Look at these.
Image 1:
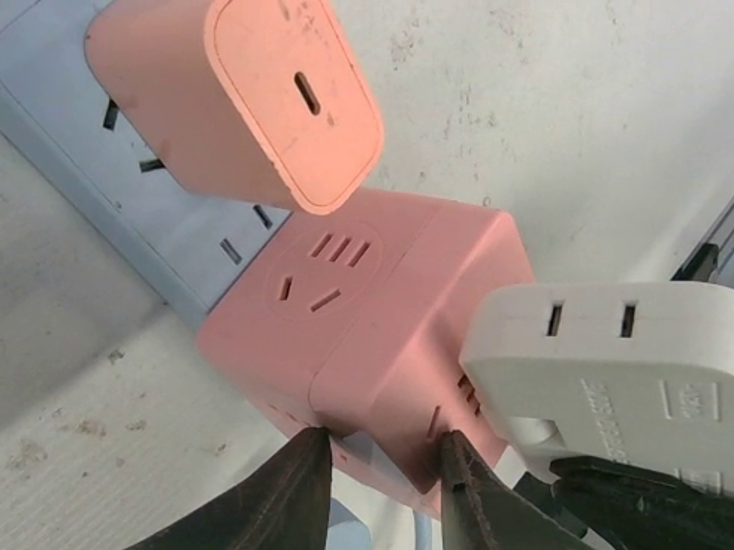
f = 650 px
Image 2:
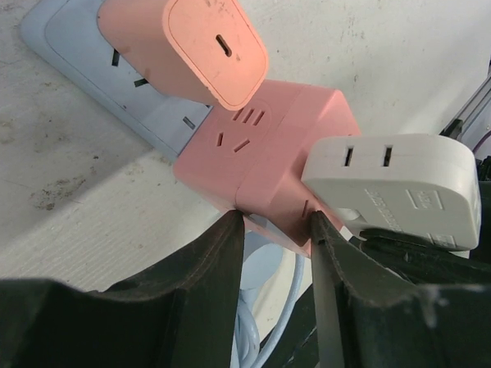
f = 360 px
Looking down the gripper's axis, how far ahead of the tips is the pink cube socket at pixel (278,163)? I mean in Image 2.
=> approximately 0.2 inches
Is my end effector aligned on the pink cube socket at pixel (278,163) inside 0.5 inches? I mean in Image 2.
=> no
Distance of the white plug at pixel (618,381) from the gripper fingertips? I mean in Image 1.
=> approximately 2.2 inches
